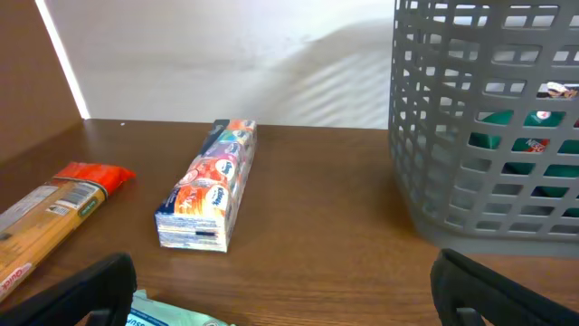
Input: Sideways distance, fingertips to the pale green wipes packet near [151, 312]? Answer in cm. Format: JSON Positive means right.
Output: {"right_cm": -10.9}
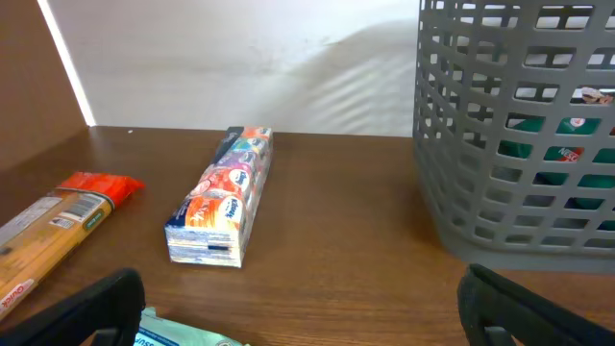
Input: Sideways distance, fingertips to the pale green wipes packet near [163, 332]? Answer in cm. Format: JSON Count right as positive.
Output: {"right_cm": -10.7}
